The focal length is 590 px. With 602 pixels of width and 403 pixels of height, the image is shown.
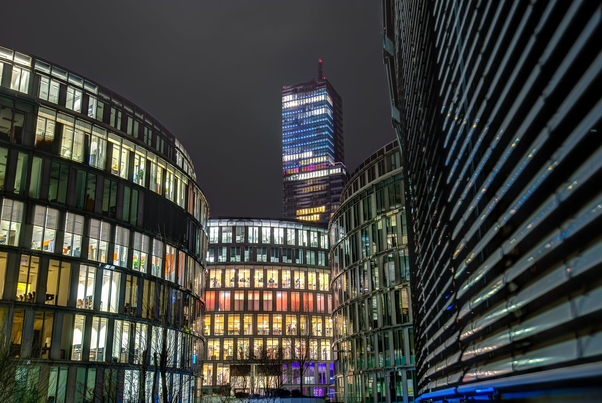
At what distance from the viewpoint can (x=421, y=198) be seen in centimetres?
563

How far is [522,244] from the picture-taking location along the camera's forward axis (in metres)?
2.08

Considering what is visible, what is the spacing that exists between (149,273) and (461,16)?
4752 centimetres

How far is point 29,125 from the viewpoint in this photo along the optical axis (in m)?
40.1

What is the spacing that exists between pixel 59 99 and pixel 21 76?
3064mm

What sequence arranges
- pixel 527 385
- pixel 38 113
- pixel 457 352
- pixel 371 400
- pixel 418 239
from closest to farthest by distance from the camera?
pixel 527 385, pixel 457 352, pixel 418 239, pixel 38 113, pixel 371 400

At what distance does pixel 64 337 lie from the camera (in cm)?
4009

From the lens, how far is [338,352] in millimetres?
67125

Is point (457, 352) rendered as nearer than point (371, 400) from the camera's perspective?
Yes

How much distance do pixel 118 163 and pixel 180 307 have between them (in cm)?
1454

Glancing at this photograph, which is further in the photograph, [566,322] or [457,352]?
[457,352]

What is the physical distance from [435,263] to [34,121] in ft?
135

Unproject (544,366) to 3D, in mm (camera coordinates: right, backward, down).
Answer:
(701, -1696, 476)

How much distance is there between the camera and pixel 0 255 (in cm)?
3694

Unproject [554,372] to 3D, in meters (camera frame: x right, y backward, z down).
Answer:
(0.66, -1.53, 0.45)

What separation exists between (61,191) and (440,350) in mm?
41270

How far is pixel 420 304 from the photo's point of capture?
6754 mm

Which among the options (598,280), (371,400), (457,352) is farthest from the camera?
(371,400)

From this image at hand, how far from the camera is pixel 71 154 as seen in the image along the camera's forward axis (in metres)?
42.5

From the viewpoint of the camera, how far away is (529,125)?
187 centimetres

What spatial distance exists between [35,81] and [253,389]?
49005 mm

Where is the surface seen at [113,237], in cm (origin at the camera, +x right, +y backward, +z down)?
(-1437, -4519, 280)

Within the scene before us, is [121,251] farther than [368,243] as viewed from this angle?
No
